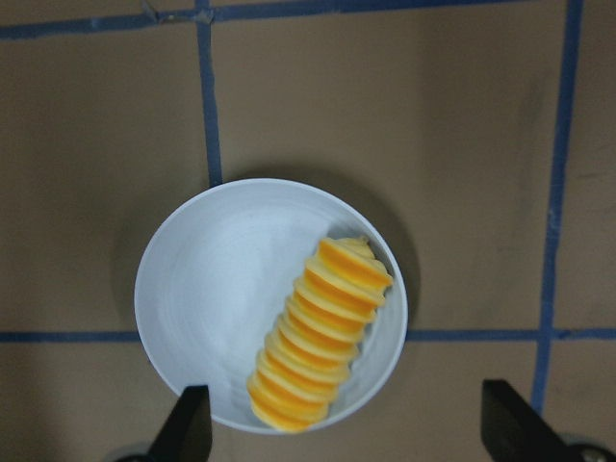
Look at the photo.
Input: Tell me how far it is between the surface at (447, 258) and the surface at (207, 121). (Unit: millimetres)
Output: 222
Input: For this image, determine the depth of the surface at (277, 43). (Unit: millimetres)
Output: 336
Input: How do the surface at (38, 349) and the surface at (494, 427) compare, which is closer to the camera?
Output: surface at (494, 427)
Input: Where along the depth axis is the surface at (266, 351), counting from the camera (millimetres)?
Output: 346
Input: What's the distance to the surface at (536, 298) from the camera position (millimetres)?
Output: 370
